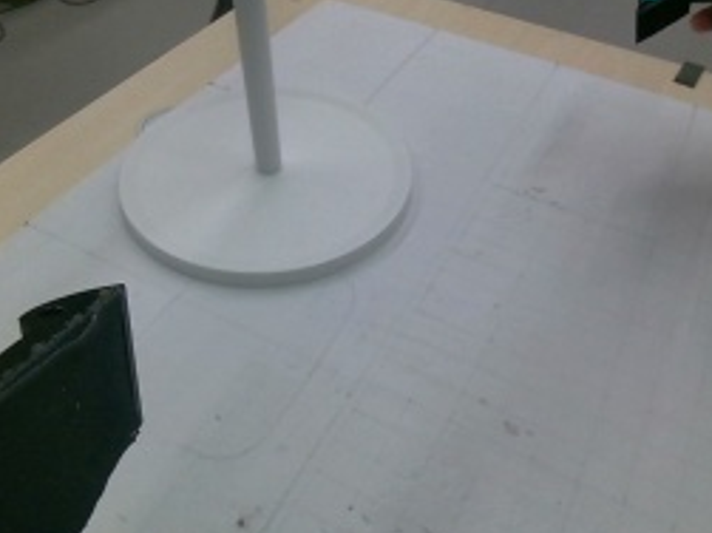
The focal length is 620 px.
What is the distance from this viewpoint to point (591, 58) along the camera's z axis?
61.7 centimetres

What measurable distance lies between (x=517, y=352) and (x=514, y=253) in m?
0.081

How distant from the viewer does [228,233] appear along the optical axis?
1.316 ft

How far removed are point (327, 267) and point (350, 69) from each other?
246 millimetres

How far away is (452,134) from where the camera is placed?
49.8cm

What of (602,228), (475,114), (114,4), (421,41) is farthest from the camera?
(114,4)

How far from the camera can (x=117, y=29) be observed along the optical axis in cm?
181.2

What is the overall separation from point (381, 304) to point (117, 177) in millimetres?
220

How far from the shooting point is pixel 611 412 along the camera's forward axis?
1.094 ft

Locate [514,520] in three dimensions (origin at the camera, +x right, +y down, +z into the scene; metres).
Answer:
(0.077, 0.123, 0.293)

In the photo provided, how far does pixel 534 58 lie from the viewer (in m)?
0.585

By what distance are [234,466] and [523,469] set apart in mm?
147

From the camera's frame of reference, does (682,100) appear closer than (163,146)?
No

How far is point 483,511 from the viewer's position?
0.969 feet

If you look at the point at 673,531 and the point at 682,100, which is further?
the point at 682,100

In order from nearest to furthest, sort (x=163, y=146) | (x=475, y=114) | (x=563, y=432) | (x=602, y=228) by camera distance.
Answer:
(x=563, y=432), (x=602, y=228), (x=163, y=146), (x=475, y=114)

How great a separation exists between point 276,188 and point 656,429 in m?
0.281

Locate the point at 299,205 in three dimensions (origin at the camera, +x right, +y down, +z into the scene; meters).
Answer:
(-0.038, -0.041, 0.422)

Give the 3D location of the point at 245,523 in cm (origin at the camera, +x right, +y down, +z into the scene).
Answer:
(-5.2, 12.1, 28.9)

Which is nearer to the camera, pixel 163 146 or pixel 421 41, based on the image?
pixel 163 146

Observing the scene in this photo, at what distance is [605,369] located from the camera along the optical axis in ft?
1.155

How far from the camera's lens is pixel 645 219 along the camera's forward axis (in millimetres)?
439

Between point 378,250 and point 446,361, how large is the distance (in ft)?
0.308
